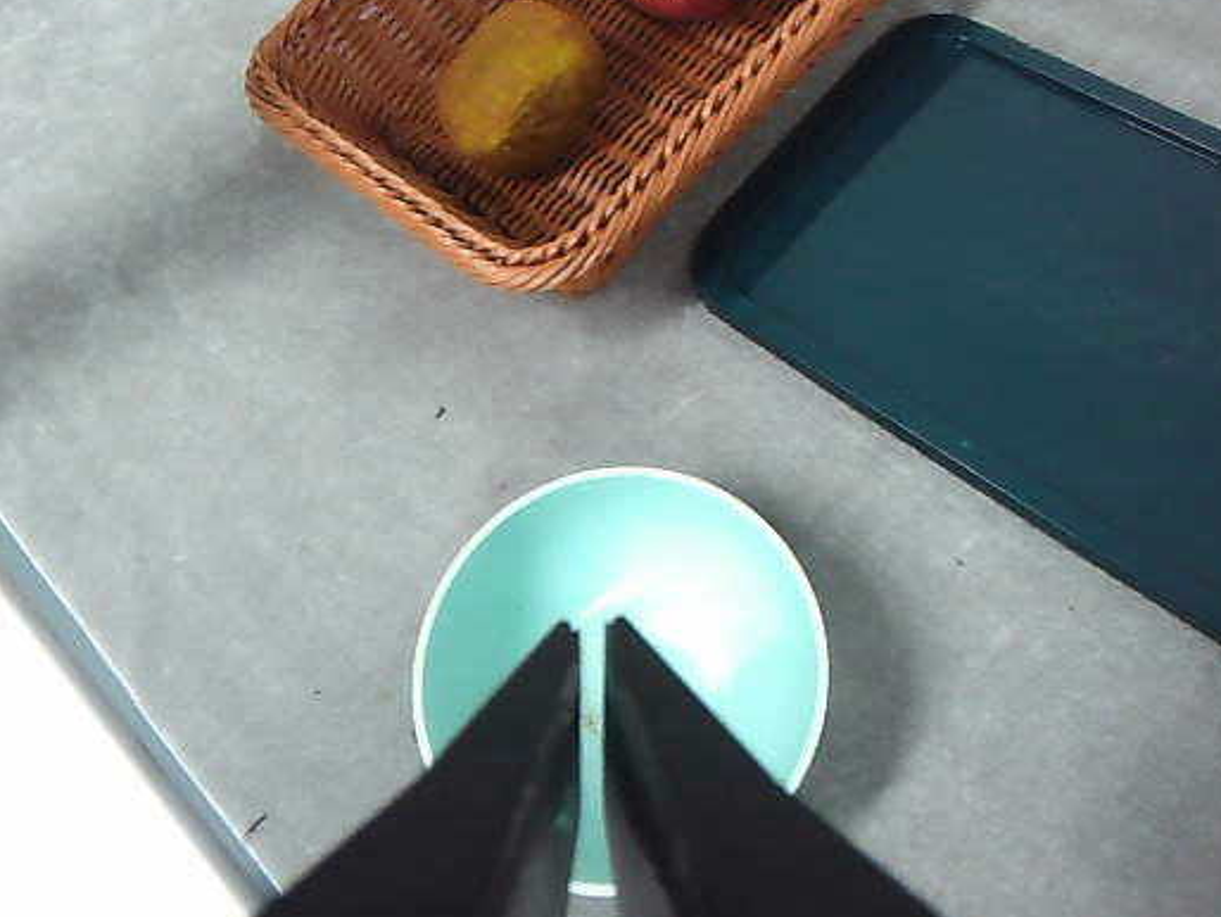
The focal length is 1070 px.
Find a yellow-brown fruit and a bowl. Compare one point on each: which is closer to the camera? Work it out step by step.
Yellow-brown fruit: pixel (519, 86), depth: about 40.8 cm
Bowl: pixel (725, 568), depth: about 34.9 cm
Comparison: 34.9 < 40.8
Answer: bowl
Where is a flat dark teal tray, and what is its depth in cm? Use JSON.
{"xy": [1044, 305], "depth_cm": 37.8}
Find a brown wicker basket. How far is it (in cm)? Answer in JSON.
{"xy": [376, 10], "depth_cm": 46.6}
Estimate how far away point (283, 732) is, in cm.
37.6
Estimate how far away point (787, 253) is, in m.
0.413
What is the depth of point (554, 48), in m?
0.410
